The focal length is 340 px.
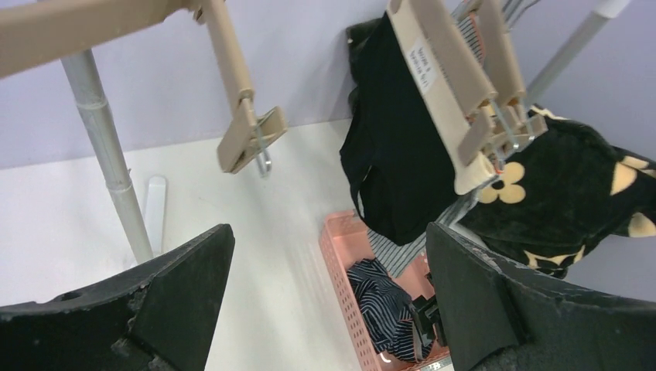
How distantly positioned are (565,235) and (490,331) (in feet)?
2.374

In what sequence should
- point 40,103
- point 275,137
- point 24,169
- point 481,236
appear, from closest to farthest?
point 275,137 < point 40,103 < point 24,169 < point 481,236

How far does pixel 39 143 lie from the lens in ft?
1.881

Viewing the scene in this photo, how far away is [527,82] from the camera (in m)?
0.823

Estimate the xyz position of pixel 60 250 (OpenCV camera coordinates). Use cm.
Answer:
(-43.8, 10.2, 53.1)

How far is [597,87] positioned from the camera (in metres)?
0.702

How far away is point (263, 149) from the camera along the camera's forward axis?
8.02 inches

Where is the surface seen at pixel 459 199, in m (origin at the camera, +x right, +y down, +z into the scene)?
(0.130, 0.014, 0.344)

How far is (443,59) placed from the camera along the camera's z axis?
314 mm

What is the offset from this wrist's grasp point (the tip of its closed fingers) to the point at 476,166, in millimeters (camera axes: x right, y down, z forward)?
(119, -35, 122)

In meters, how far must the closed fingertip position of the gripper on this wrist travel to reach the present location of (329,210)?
0.579

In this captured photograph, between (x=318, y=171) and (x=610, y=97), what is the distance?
25.08 inches

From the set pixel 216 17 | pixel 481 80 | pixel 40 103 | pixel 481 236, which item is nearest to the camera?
pixel 216 17

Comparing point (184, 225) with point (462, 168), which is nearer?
point (462, 168)

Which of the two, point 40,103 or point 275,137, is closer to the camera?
point 275,137

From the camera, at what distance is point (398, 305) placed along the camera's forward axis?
1.842 ft

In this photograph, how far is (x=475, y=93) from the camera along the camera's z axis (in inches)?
10.80

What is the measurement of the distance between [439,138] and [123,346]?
1.022 ft

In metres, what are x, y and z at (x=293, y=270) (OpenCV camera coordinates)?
(-0.074, 0.158, 0.625)

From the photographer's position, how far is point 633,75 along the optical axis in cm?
64.9

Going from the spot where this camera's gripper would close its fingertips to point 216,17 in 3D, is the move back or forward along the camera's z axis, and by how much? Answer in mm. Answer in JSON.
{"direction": "forward", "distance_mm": 81}

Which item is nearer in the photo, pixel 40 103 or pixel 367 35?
pixel 40 103

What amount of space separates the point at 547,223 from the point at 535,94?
34.8 centimetres

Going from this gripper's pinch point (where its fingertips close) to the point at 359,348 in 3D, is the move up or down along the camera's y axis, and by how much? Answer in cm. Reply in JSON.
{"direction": "down", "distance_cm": 25.0}

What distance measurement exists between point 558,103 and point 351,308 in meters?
0.671

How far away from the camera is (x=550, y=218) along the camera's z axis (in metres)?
0.659

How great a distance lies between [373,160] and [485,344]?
0.346m
